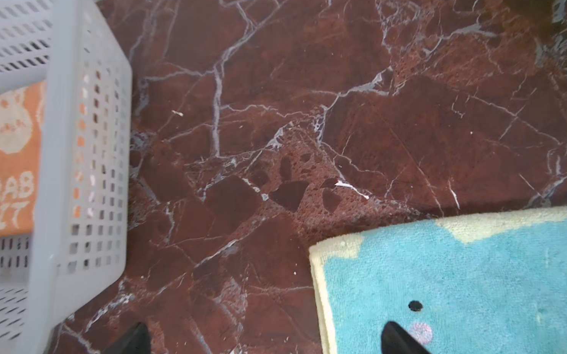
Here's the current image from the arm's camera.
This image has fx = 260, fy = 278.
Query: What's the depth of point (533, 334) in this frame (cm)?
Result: 17.3 centimeters, roughly.
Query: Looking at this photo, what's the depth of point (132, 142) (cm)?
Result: 23.9 centimeters, roughly.
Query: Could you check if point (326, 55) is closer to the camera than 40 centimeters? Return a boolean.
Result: True
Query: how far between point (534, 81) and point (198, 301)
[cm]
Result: Roughly 30.2 centimeters in a straight line.
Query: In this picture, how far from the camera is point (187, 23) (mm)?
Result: 254 millimeters or so.
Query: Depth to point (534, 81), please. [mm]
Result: Estimated at 207 millimeters.
